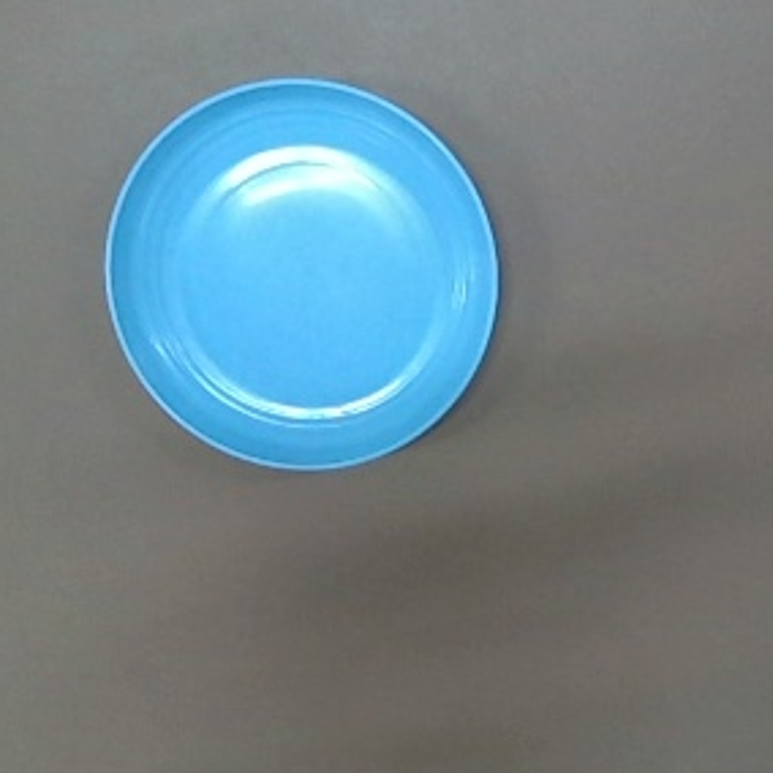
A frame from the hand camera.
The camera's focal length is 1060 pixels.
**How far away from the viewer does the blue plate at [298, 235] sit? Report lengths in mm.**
544

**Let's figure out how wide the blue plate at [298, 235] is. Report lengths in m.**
0.20

